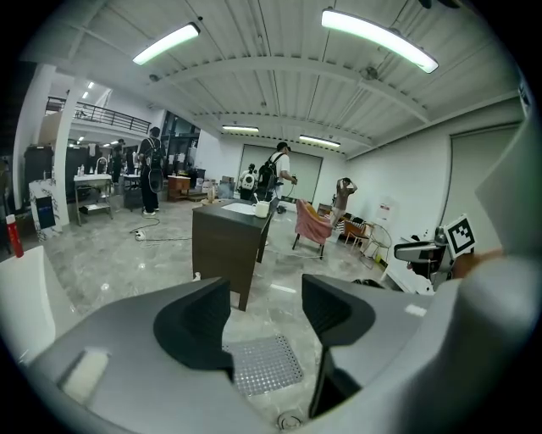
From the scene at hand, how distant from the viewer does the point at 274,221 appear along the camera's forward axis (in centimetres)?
368.0

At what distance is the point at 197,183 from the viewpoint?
492.2 centimetres

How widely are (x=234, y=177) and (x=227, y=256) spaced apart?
4437 millimetres

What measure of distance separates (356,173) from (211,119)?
16.980 ft

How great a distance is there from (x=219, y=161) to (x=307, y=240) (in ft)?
14.23

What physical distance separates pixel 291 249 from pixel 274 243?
0.32 m

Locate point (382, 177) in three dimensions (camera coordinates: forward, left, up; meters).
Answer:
(2.570, -2.911, 0.955)

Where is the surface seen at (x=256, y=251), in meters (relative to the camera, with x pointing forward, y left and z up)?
(0.758, 0.075, -0.222)

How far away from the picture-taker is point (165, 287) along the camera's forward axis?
0.86m

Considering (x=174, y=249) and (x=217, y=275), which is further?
(x=174, y=249)

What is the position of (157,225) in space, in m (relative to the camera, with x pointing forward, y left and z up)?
(1.861, 1.967, -0.182)

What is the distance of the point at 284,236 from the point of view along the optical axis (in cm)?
272.5

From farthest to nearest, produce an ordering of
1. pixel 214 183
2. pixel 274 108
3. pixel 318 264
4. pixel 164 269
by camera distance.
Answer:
pixel 214 183 > pixel 274 108 > pixel 318 264 > pixel 164 269

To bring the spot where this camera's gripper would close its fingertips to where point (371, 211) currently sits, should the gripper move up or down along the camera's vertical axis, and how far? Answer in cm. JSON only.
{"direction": "up", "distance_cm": 14.3}

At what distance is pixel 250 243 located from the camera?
2.453 ft

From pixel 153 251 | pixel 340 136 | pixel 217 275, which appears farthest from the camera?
pixel 340 136

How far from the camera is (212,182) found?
4925 mm

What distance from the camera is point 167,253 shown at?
128.3 cm

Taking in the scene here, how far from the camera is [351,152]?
403.0cm

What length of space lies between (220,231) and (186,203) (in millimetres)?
3706

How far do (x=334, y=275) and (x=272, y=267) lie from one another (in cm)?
89.6

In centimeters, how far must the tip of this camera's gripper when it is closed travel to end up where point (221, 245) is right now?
74.6

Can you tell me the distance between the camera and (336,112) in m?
2.23

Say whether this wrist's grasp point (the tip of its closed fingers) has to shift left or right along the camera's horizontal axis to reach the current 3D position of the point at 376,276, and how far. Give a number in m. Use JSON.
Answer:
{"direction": "right", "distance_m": 1.777}

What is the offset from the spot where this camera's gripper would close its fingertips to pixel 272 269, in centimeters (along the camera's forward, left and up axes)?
(142.2, -3.9, -62.8)

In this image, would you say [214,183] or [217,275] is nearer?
[217,275]

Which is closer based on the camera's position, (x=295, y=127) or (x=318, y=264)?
(x=318, y=264)
